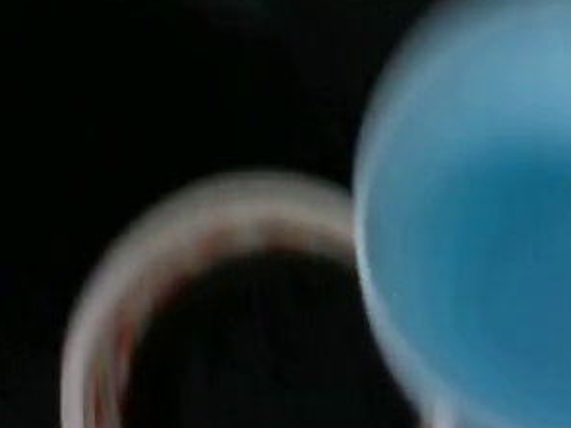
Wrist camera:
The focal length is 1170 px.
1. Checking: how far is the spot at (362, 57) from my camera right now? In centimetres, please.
Maybe 28.1 centimetres.
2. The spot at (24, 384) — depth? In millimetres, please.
Estimated at 284 millimetres.
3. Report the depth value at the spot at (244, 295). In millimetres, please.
Roughly 278 millimetres.
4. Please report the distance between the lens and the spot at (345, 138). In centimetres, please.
Estimated at 27.9 centimetres.
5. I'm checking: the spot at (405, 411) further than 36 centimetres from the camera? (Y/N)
N.
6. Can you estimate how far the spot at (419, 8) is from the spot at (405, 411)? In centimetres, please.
approx 9.6 centimetres
